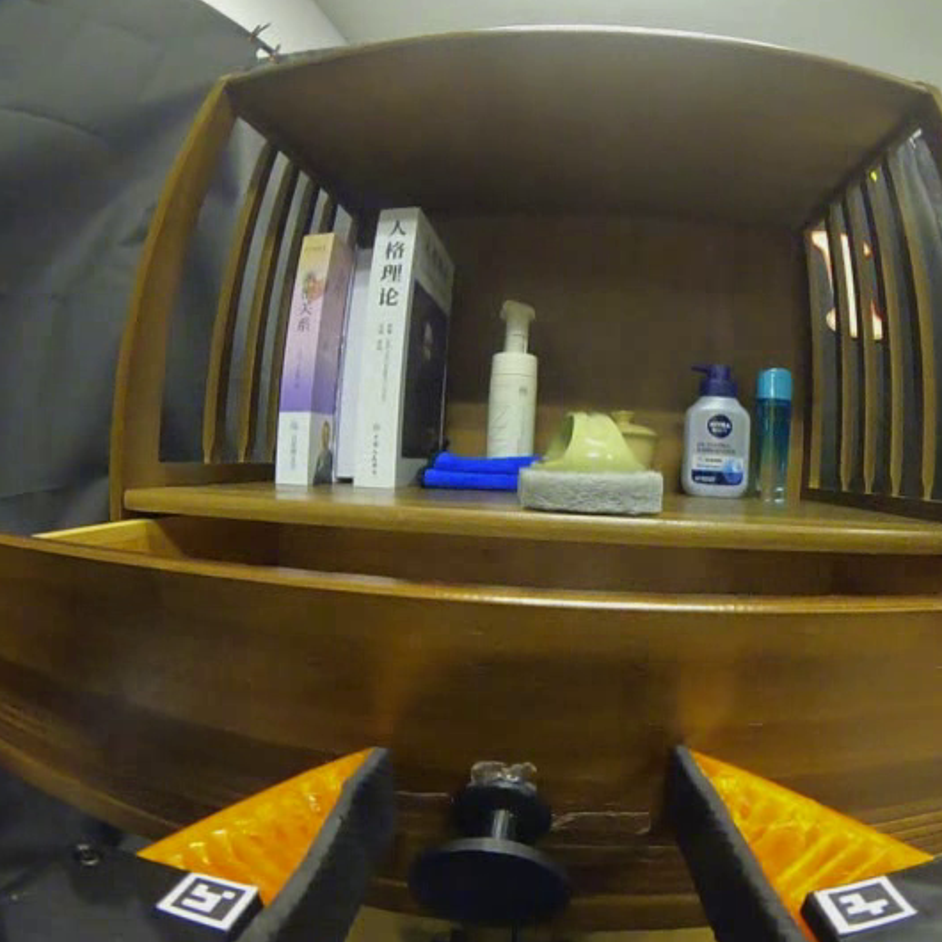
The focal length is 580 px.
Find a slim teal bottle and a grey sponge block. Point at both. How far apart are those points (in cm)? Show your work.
Slim teal bottle: at (775, 384), depth: about 49.8 cm
Grey sponge block: at (555, 491), depth: about 28.4 cm
Difference in the image plane: about 24.5 cm
Depth difference = 49.8 - 28.4 = 21.4 cm
Straight-line distance = sqrt(difference in the image plane^2 + depth difference^2) = sqrt(24.5^2 + 21.4^2) = 32.5 cm
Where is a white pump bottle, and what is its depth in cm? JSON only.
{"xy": [507, 367], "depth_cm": 50.6}
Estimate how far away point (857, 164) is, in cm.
38.0
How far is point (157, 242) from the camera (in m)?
0.269
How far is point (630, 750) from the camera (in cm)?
14.5
